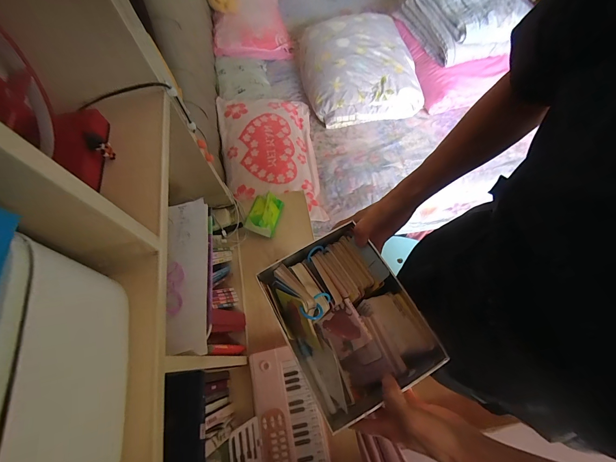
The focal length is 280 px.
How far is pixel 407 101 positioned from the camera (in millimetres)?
1416

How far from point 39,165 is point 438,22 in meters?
1.72

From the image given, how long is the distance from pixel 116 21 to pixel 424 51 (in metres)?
1.51

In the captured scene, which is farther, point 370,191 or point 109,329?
point 370,191

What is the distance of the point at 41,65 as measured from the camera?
17.16 inches

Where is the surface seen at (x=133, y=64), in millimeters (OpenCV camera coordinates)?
(-289, -276, 469)

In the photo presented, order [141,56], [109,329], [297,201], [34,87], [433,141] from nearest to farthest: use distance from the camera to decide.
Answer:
[109,329], [34,87], [141,56], [297,201], [433,141]

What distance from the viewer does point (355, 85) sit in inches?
53.55

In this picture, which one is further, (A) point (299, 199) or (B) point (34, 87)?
(A) point (299, 199)

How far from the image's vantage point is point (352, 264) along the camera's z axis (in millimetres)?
461

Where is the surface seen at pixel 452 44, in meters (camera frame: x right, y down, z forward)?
(0.661, -0.856, 1.291)

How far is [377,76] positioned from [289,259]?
1281 mm

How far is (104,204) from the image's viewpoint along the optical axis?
11.00 inches

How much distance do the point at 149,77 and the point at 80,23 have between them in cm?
10.3

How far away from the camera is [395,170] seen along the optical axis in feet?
4.46

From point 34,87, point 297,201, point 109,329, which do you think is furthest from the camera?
point 297,201

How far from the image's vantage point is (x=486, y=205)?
509 mm

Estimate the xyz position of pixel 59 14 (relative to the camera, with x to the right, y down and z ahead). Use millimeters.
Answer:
(-349, -304, 397)

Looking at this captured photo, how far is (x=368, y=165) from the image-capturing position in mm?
1355

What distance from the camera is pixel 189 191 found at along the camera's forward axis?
0.76m

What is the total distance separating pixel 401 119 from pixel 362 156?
31.3 centimetres

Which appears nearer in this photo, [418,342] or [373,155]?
[418,342]

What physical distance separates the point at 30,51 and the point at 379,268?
613 mm
